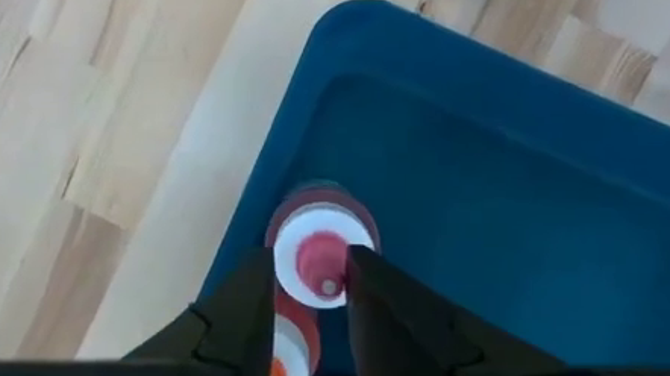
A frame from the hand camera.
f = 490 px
What's the remaining forward stroke to the red-capped bottle located at (322,260)?
=> Approx. 0.4 inches
Sideways adjustment for the red-capped bottle located at (322,260)?
=> Right 0.1 inches
